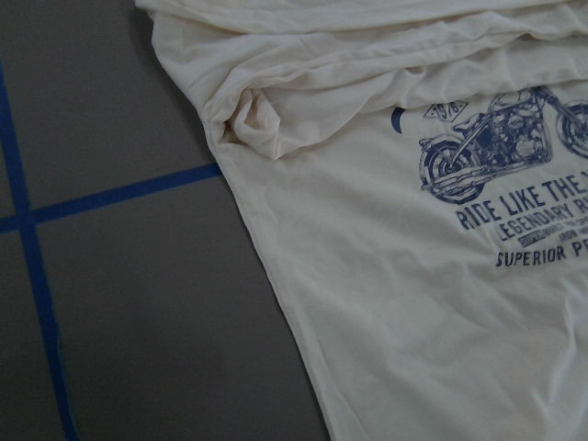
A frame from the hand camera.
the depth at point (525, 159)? It's 32.4 cm away.
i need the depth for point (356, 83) It's roughly 32.5 cm from the lens.
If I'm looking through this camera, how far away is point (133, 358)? Point (133, 358) sits about 25.5 cm away.
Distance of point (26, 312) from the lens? Maybe 25.5 cm.
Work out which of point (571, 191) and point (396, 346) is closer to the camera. Point (396, 346) is closer.
